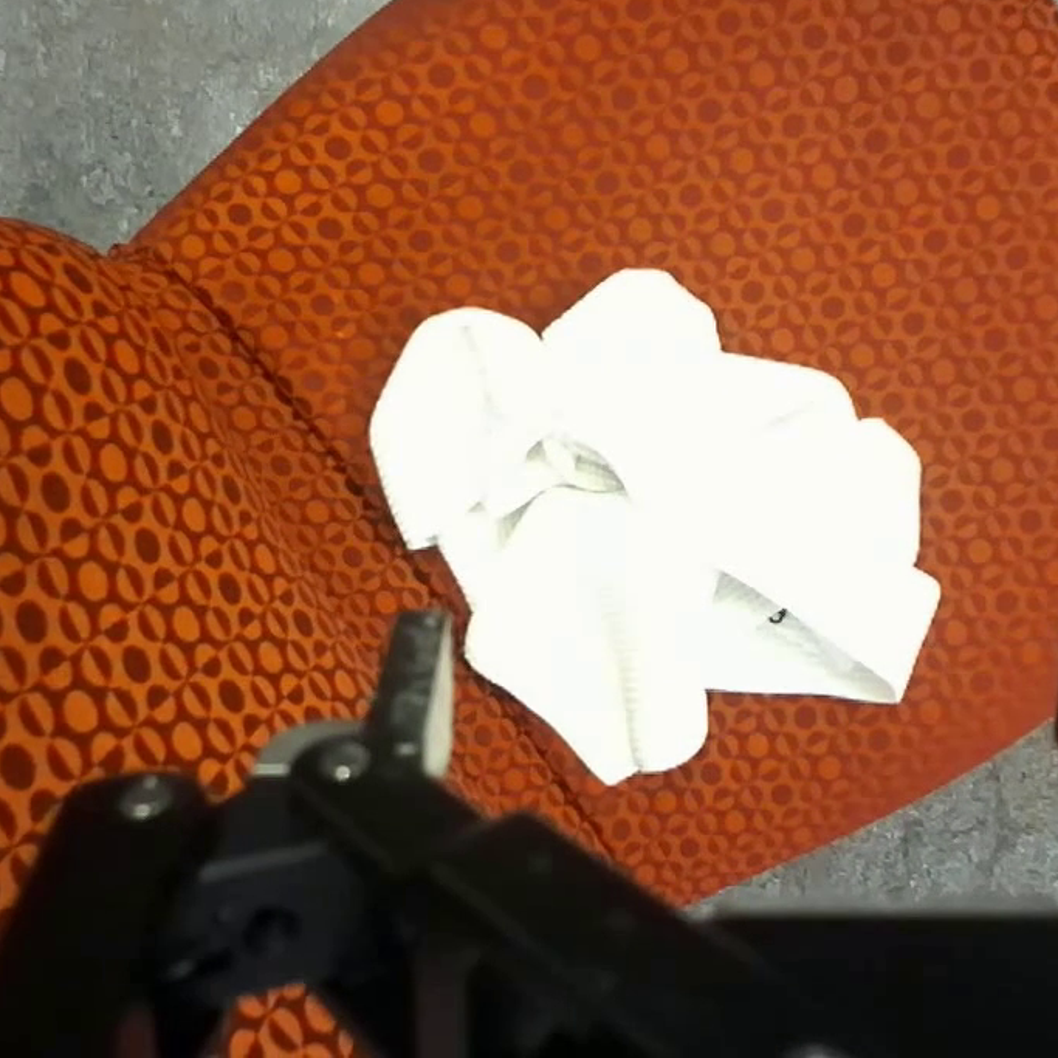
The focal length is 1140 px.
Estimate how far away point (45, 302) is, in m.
0.352
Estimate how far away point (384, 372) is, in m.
0.595
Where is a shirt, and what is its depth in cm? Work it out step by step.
Pixel: (649, 533)
Opposite edges: (452, 572), (903, 438)
Size in pixels = √((903 − 452)² + (572 − 438)²) = 470 px
Actual size ≈ 24.4 cm
Depth = focal length × actual size ÷ size in pixels = 1140 × 24.4 ÷ 470 = 59.2 cm
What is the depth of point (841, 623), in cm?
56.4
